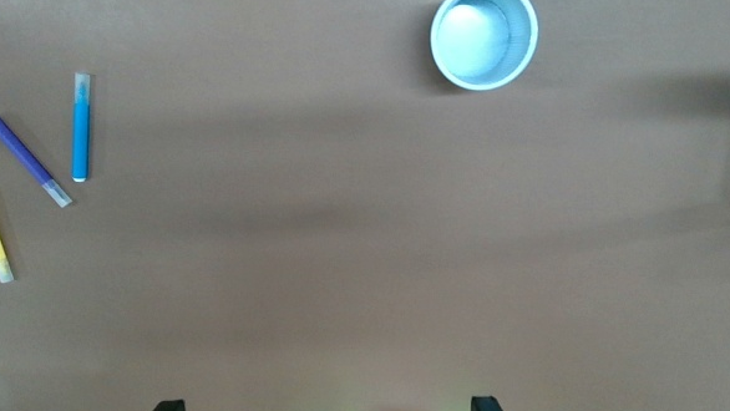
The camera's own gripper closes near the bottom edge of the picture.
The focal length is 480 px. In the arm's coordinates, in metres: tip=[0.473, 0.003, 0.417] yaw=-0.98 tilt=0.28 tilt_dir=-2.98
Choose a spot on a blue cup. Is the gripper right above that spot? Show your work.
Blue cup: pixel (485, 35)
Spot straight below the gripper: (391, 148)
Gap right in the image ≈ 0.095 m
Gap up in the image ≈ 0.120 m
Image right, in the arm's axes = (cos(yaw), sin(yaw)) = (cos(-0.98), sin(-0.98)) = (0.557, -0.830)
Image up, in the arm's axes = (-sin(yaw), cos(yaw)) = (0.830, 0.557)
Move = gap right × image right + gap up × image up = 0.095 × (0.557, -0.830) + 0.120 × (0.830, 0.557) = (0.153, -0.012) m
Goal = tip + move = (0.473, 0.003) + (0.153, -0.012) = (0.626, -0.009) m
Length of the move = √(0.153² + (-0.012)²) = 0.153 m
Lined up (within 0.02 m)? 0.153 ≥ 0.02, so no
